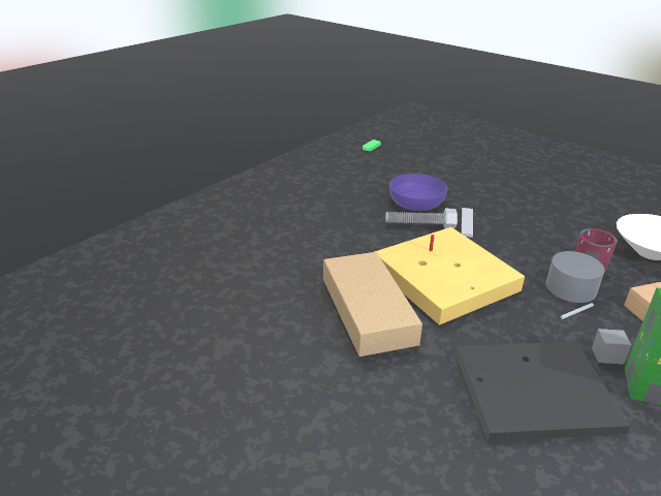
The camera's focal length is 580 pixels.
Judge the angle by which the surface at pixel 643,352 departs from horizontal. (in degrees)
about 89 degrees
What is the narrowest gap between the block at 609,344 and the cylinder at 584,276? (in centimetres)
about 8 cm
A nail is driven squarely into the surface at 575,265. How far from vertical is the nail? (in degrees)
about 0 degrees
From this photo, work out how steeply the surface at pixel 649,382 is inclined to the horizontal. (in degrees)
about 90 degrees
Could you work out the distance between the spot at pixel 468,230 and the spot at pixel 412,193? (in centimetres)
about 13 cm
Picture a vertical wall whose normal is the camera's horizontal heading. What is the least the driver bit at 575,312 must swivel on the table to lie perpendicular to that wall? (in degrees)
about 60 degrees
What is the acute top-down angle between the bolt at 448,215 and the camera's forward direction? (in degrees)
about 90 degrees
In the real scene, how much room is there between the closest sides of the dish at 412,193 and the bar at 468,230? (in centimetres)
about 3 cm
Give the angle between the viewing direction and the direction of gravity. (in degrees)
about 58 degrees
